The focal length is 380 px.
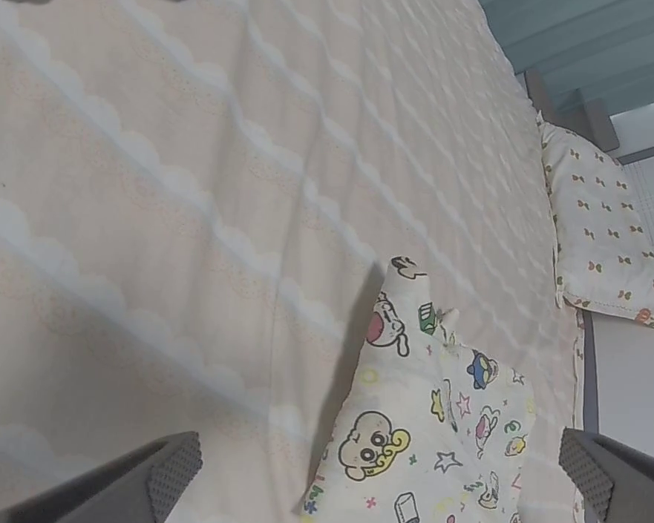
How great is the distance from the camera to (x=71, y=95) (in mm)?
180

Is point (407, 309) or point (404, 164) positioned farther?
point (404, 164)

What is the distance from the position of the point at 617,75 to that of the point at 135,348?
73.92 inches

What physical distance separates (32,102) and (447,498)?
0.377 metres

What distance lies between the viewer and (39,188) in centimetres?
16.2

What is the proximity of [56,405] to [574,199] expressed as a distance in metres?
1.157

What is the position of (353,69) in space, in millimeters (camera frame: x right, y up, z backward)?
(24, 199, -372)

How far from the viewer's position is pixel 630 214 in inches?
38.63

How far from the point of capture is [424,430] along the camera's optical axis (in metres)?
0.253

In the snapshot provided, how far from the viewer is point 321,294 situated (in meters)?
0.281

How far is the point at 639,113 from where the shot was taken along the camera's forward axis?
125.6cm

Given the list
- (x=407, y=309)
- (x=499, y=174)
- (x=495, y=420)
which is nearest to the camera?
(x=407, y=309)

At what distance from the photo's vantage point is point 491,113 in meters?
0.731

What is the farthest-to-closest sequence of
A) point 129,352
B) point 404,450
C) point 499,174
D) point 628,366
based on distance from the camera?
point 628,366
point 499,174
point 404,450
point 129,352

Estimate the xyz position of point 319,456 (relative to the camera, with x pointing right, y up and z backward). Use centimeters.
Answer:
(-0.7, -12.8, -23.9)

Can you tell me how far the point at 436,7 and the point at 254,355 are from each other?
76.0cm

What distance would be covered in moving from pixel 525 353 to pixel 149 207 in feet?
1.844

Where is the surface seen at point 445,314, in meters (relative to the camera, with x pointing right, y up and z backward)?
(0.118, -0.054, -0.376)

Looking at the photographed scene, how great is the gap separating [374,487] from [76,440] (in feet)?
0.555

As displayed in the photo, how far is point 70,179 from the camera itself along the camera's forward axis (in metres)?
0.174

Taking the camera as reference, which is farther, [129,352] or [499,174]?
[499,174]

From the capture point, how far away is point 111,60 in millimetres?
199

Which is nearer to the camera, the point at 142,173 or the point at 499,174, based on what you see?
the point at 142,173
